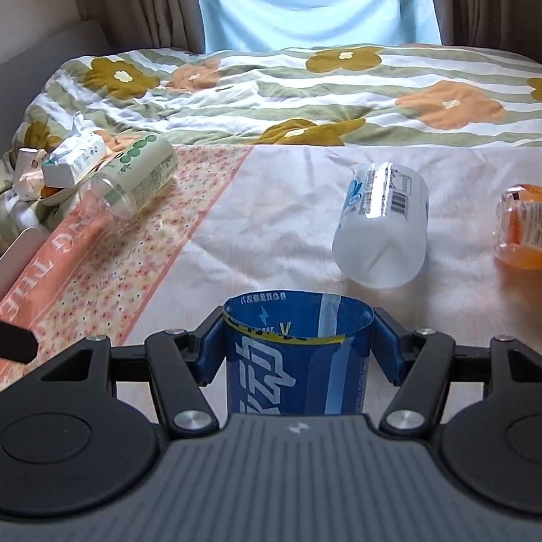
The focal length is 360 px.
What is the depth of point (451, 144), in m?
0.665
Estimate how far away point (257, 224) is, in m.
0.315
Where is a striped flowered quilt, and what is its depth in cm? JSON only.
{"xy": [356, 94], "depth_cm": 91.8}
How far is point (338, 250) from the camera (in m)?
0.231
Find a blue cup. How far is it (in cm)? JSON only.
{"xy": [299, 348], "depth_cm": 10.3}
